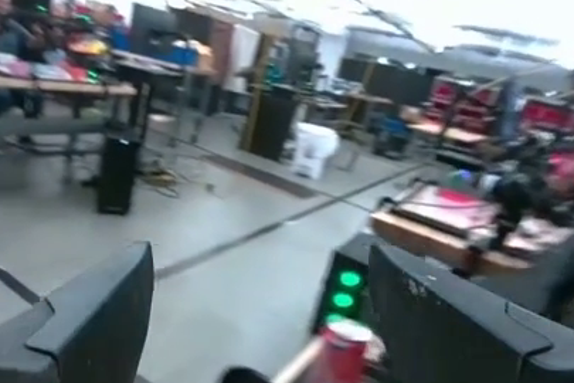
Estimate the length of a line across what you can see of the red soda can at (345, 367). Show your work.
Physical span ≈ 6.5 cm
Opposite edges: (316, 357), (363, 374)
Span in the image = √((363 - 316)² + (374 - 357)²) = 50 px
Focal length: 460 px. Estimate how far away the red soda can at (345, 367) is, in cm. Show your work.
Distance = focal length × physical span / span in the image = 460 × 6.5 / 50 = 59.8 cm
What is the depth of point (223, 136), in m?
6.409
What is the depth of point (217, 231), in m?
3.489
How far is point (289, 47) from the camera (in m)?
5.507
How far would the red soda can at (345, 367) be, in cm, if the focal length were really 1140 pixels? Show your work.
Distance = focal length × physical span / span in the image = 1140 × 6.5 / 50 = 148.2 cm
